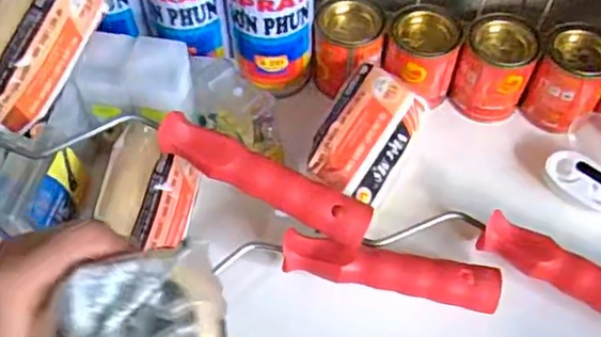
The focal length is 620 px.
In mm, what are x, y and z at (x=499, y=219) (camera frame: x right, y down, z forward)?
(133, 34, 417)

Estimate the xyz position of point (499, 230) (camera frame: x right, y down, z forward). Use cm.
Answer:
(13.2, 4.2, 41.6)

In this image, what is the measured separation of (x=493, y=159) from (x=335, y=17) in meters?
0.168

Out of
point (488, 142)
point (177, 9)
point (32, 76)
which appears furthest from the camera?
point (488, 142)

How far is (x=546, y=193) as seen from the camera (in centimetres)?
46.2

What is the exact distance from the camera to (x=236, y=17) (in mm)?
466

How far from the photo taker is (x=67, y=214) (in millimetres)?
441

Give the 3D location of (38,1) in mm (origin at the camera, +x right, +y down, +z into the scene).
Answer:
(-155, -99, 371)

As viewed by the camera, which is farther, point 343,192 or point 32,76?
point 343,192

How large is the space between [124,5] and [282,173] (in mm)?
198

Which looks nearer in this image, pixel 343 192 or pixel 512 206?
pixel 343 192

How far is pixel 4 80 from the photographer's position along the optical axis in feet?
1.184

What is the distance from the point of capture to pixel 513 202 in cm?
46.4

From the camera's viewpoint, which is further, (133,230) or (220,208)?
(220,208)

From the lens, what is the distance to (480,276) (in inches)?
15.85

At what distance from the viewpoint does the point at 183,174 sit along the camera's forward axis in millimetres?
422

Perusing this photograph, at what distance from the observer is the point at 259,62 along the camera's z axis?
0.489m

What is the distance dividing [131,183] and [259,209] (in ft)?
0.322

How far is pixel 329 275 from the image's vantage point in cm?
40.6

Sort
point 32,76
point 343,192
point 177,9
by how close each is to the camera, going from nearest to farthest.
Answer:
point 32,76 → point 343,192 → point 177,9

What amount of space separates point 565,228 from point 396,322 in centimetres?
13.8

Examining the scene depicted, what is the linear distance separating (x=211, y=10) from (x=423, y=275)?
0.247m

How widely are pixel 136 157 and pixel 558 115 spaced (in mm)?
320
